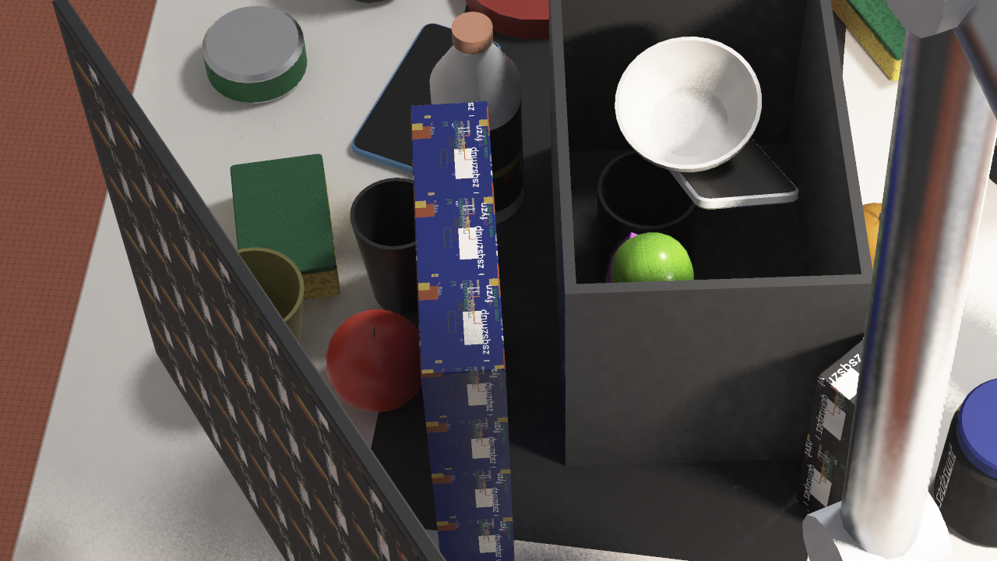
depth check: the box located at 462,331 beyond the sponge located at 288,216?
No.
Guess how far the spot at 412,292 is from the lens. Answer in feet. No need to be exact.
5
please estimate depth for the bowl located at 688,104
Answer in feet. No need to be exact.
5
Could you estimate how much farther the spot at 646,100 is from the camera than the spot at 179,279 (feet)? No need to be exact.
1
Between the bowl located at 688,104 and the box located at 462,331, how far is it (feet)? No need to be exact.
1
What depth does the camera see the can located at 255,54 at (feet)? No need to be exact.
6
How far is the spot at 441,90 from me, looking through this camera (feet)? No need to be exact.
5
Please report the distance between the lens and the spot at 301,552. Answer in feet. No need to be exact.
4
